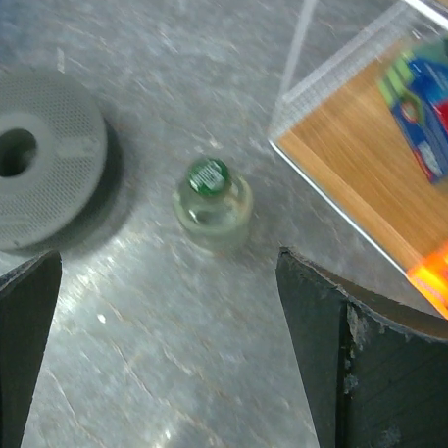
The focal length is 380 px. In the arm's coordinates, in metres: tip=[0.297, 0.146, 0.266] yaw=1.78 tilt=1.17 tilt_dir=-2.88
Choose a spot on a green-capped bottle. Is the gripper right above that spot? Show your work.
Green-capped bottle: pixel (212, 200)
Spot straight below the gripper: (202, 301)
Gap right in the picture ~ 0.017 m
Gap up in the picture ~ 0.054 m
Picture right, in the arm's axes = (cos(yaw), sin(yaw)) = (cos(1.78), sin(1.78)) = (-0.208, 0.978)
Picture up, in the arm's axes = (-sin(yaw), cos(yaw)) = (-0.978, -0.208)
Move = gap right * picture right + gap up * picture up = 0.017 * (-0.208, 0.978) + 0.054 * (-0.978, -0.208) = (-0.056, 0.005) m
Target = tip + move = (0.297, 0.146) + (-0.056, 0.005) = (0.241, 0.151) m
Length of the move = sqrt((-0.056)**2 + 0.005**2) = 0.056 m
Lined up (within 0.02 m)? 0.056 >= 0.02, so no
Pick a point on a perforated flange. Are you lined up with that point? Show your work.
Perforated flange: pixel (16, 154)
Spot straight below the gripper: (202, 301)
Gap right in the picture ~ -0.200 m
Gap up in the picture ~ 0.162 m
Picture right, in the arm's axes = (cos(yaw), sin(yaw)) = (cos(1.78), sin(1.78)) = (-0.208, 0.978)
Picture up, in the arm's axes = (-sin(yaw), cos(yaw)) = (-0.978, -0.208)
Move = gap right * picture right + gap up * picture up = -0.200 * (-0.208, 0.978) + 0.162 * (-0.978, -0.208) = (-0.117, -0.229) m
Target = tip + move = (0.297, 0.146) + (-0.117, -0.229) = (0.180, -0.083) m
Length of the move = sqrt((-0.117)**2 + (-0.229)**2) = 0.257 m
Lined up (within 0.02 m)? 0.257 >= 0.02, so no
